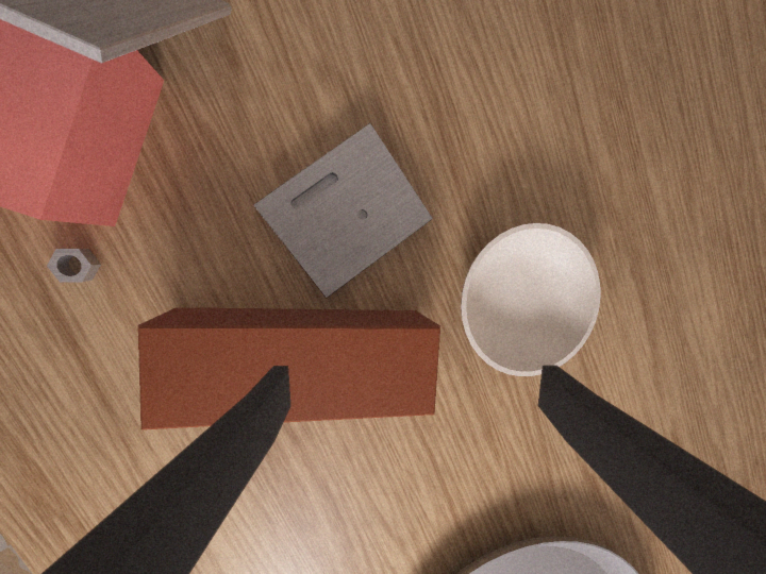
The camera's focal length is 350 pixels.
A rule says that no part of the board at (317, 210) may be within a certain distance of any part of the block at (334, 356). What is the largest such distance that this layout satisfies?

8 mm

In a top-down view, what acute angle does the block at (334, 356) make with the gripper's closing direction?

3 deg

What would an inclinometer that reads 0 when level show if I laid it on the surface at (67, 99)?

0 deg

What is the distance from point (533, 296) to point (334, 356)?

137 mm

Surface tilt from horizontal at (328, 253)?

0 deg

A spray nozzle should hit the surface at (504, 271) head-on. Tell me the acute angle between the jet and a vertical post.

0 deg

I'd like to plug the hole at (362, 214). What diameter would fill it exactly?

5 mm

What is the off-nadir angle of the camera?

13 deg

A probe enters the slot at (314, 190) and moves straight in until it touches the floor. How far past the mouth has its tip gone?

7 mm

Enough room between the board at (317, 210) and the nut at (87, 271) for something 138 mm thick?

no

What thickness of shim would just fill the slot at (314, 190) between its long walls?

6 mm

